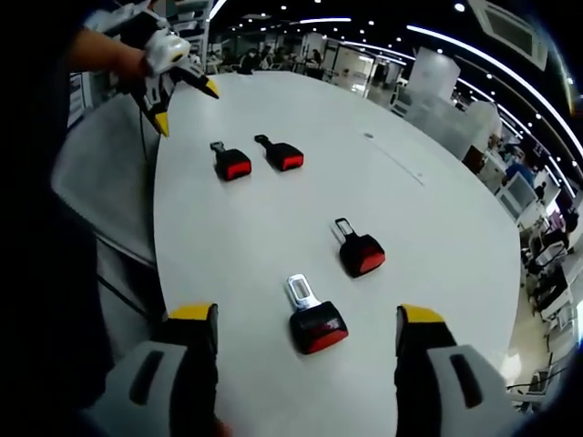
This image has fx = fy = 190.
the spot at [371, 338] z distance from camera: 184 mm
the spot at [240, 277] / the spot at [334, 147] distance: 385 mm
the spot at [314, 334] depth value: 159 mm
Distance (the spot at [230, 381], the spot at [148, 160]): 474 mm
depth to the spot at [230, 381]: 135 mm
